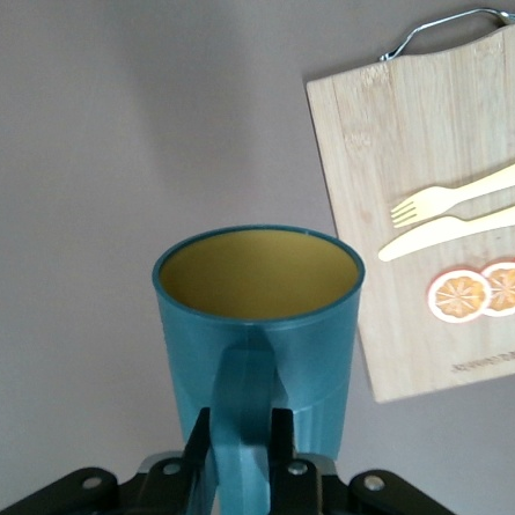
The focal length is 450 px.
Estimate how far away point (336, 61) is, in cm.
36.3
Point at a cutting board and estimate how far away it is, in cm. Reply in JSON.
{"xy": [406, 124], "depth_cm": 36.8}
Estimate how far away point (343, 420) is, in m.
0.20
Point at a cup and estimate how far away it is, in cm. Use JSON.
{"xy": [260, 300], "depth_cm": 22.1}
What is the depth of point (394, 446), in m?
0.53
